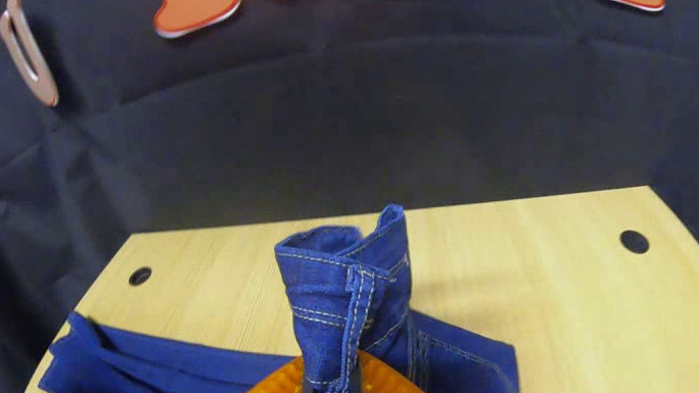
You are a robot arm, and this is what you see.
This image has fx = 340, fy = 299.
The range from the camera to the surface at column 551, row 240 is 44 centimetres.
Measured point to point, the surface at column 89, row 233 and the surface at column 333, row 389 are 89 centimetres apart.
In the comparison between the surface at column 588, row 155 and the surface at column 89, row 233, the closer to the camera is the surface at column 588, row 155.
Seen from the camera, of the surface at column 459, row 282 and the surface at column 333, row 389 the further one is the surface at column 459, row 282.
